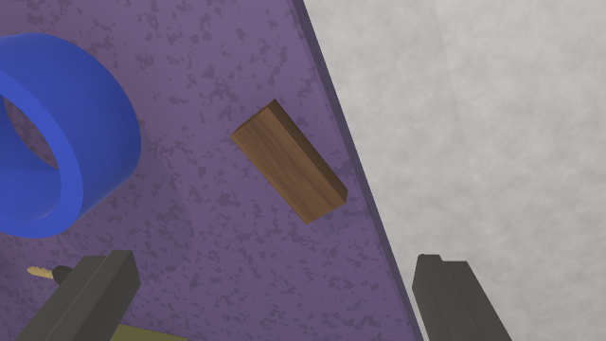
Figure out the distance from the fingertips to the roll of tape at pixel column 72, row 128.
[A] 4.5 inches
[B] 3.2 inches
[A]

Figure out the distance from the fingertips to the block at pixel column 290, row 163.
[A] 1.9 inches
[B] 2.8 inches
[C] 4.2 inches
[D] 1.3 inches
[B]

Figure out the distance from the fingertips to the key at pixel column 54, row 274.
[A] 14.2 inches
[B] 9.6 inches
[B]

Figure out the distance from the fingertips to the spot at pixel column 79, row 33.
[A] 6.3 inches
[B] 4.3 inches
[A]

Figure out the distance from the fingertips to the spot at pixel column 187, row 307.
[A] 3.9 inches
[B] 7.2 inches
[B]

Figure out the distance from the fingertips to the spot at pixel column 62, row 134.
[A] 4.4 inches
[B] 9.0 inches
[A]

